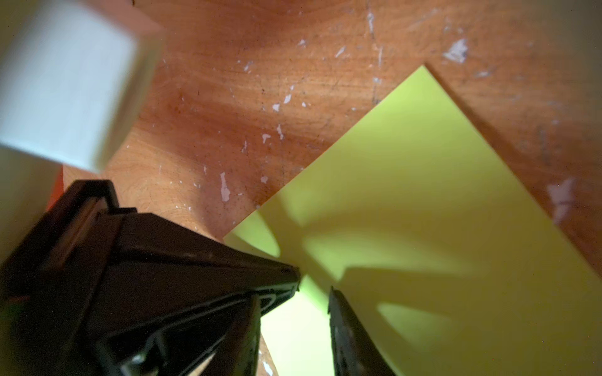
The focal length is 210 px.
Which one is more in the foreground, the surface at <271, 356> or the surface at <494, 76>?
The surface at <494, 76>.
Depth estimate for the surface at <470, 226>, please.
7.4 centimeters, roughly.
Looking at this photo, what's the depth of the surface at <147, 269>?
Maybe 8.3 centimeters.
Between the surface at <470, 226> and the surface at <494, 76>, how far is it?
4.7 centimeters or so.
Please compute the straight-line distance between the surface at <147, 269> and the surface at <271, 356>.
Close to 9.6 centimeters.
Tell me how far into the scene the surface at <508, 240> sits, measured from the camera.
Roughly 6.9 centimeters.
